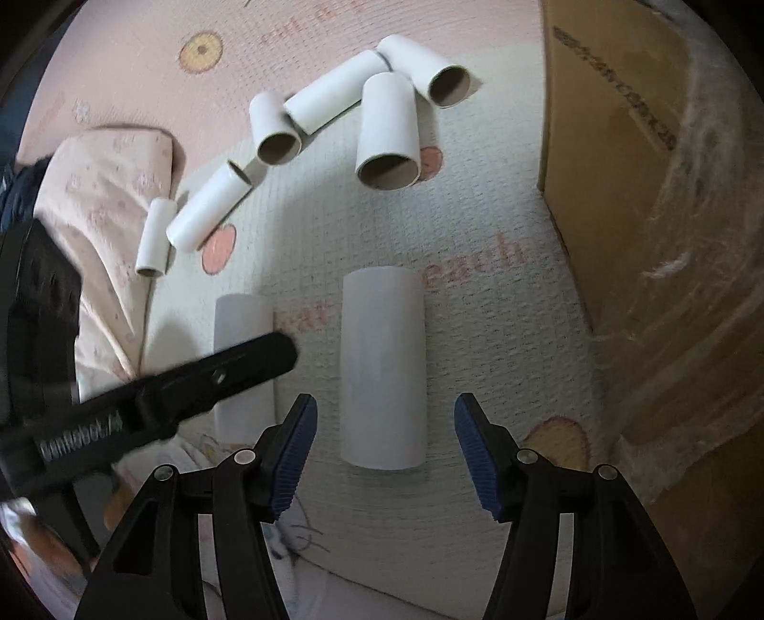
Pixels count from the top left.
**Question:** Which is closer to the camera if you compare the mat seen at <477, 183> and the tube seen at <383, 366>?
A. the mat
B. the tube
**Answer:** B

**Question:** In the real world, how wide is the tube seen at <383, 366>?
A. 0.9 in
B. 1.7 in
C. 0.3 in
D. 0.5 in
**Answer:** B

